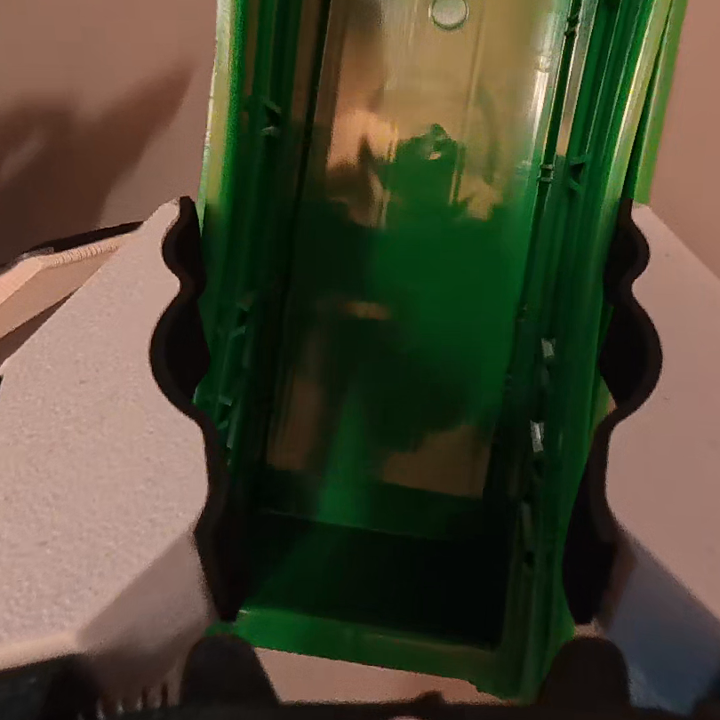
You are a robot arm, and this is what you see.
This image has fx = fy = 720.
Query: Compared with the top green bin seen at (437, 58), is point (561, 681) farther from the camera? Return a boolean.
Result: False
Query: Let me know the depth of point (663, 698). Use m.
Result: 0.073 m.
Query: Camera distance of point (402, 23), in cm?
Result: 19.2 cm.
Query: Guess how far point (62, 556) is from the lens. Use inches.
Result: 2.9 in.
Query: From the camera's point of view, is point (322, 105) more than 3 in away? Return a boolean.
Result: True
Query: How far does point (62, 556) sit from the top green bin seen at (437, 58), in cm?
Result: 16.7 cm.
